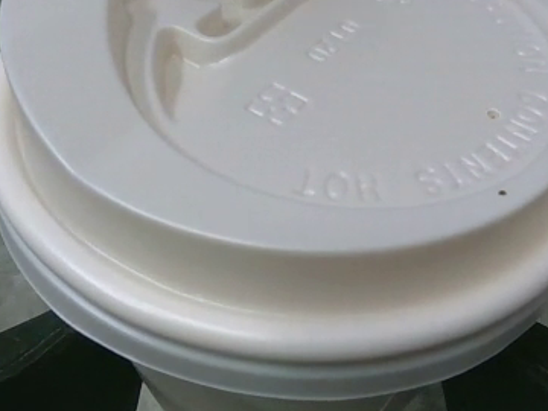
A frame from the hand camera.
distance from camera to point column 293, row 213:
0.06 m.
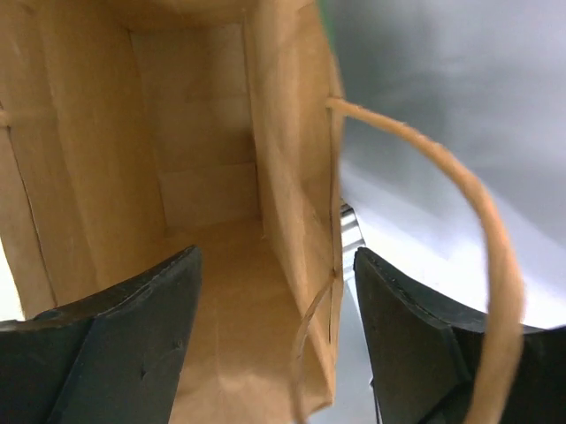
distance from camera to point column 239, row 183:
0.39 m.
